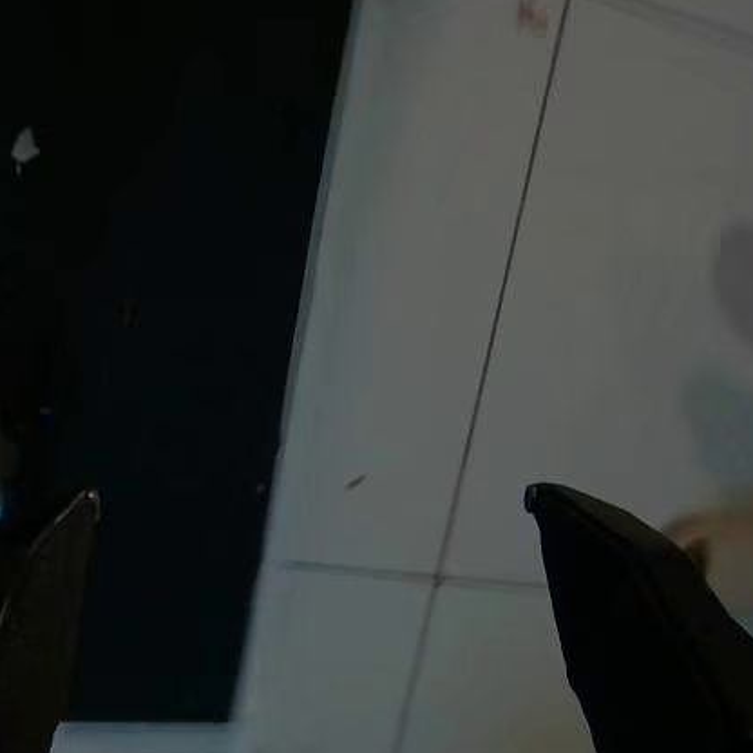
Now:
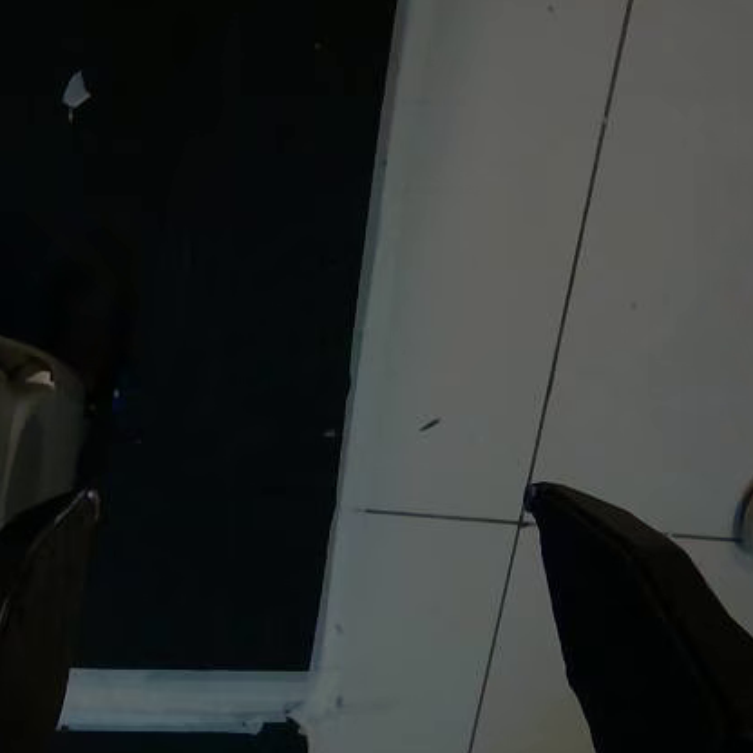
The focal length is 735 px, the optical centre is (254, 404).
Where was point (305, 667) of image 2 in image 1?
[224, 719]
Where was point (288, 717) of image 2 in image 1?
out of view
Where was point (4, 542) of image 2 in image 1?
on the gripper
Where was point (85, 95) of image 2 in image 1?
[34, 150]
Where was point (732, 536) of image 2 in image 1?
hidden
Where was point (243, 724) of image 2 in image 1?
out of view
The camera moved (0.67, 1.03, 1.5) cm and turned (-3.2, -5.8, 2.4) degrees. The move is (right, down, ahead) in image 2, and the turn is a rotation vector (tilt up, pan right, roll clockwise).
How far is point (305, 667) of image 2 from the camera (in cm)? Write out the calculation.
Same point in image 1: (224, 719)
Lens distortion: small
With the camera's turn undone = (224, 719) rotated by (3.2, 5.8, -2.4) degrees = (310, 671)
Disparity in x = 310 − 305 = 5 px, too small to triangulate
Estimated depth ≈ 69.6 cm
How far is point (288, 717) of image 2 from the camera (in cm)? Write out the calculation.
Same point in image 1: out of view, so can't triangulate
Estimated depth ≈ 70.6 cm
